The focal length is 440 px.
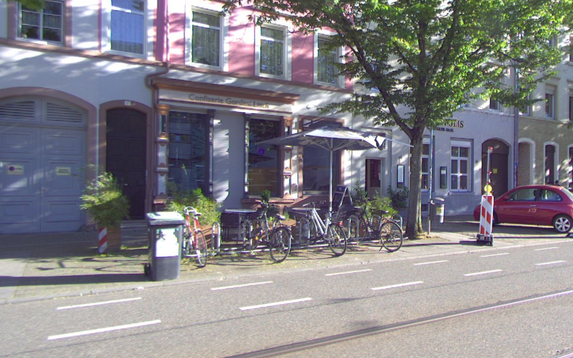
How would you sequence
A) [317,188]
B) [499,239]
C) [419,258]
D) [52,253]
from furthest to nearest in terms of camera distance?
[317,188] → [499,239] → [52,253] → [419,258]

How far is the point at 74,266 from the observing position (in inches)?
344

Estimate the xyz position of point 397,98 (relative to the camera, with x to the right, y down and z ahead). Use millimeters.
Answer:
(2973, -2061, 11442)

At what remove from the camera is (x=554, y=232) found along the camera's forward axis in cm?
1302

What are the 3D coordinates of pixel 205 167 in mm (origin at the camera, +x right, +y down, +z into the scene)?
(-2502, -346, 14459)

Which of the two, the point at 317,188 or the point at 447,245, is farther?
the point at 317,188

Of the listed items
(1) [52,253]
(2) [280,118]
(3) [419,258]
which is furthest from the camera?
(2) [280,118]

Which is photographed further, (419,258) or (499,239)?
(499,239)

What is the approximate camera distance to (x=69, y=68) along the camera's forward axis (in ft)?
42.3

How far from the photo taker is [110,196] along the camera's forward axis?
392 inches

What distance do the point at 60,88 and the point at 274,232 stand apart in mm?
7608

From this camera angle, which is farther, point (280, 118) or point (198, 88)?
point (280, 118)

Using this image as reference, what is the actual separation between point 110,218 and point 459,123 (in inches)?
598

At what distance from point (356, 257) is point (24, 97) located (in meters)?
9.78

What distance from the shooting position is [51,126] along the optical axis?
42.4ft

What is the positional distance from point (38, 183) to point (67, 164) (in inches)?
32.8

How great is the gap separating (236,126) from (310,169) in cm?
471

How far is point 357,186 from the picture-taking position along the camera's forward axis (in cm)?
1668

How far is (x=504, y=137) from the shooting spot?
20521 mm

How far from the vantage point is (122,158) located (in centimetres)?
1357

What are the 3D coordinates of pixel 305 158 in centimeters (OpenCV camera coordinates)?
(84, -86, 1906)

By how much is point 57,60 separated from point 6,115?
187 centimetres

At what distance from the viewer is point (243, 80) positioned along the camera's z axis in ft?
49.0
